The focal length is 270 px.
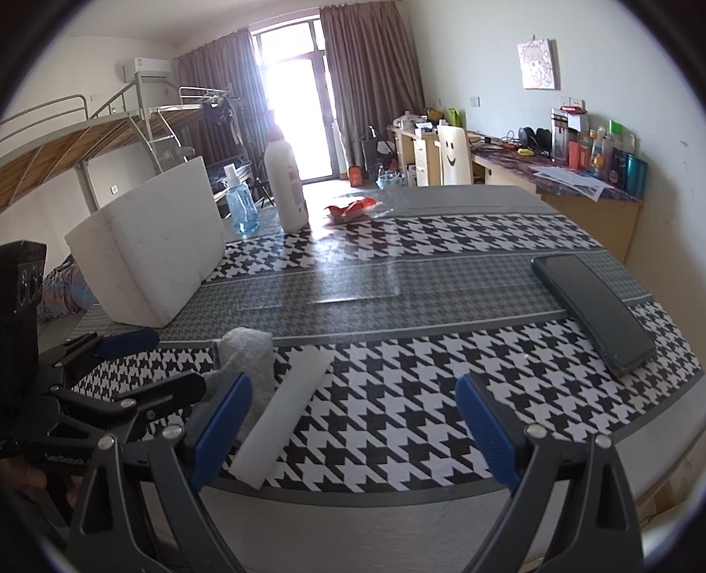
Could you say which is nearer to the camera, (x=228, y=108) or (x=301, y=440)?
(x=301, y=440)

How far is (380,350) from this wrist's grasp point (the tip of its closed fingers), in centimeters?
7.5

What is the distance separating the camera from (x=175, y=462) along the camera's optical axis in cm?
5.2

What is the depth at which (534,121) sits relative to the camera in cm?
98.5

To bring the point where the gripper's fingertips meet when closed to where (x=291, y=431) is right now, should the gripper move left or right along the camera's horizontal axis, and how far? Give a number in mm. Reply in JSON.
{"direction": "left", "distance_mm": 39}

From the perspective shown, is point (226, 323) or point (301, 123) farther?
point (301, 123)

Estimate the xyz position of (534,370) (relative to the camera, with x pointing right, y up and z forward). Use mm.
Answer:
(131, -50, 160)

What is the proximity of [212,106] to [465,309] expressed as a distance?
10.444 feet

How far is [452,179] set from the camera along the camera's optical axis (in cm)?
107.3

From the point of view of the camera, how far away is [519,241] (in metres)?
0.299

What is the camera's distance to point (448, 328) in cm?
20.7

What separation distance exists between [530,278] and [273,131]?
0.382 meters

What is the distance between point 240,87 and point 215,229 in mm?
3808

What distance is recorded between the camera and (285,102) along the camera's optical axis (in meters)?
2.914

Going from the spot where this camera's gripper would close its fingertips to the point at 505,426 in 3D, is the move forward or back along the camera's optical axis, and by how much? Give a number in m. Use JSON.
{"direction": "back", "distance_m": 0.061}

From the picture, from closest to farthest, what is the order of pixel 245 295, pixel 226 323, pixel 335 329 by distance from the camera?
pixel 335 329 < pixel 226 323 < pixel 245 295

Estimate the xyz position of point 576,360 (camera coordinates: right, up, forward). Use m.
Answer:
(0.174, -0.047, 0.155)

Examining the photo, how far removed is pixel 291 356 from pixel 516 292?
213mm

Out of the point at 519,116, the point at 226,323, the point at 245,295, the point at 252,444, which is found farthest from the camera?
the point at 519,116

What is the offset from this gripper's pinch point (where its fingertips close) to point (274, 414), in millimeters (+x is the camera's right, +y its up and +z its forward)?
(-50, -34, 24)

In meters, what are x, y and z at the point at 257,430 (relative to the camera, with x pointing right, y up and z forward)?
(-0.057, -0.078, 0.142)

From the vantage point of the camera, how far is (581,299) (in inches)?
7.23

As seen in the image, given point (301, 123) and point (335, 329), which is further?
point (301, 123)

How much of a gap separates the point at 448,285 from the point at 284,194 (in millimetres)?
265

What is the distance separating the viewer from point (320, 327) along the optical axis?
0.756 ft

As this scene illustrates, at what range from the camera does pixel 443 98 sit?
2.155 metres

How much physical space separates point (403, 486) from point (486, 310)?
16.0 centimetres
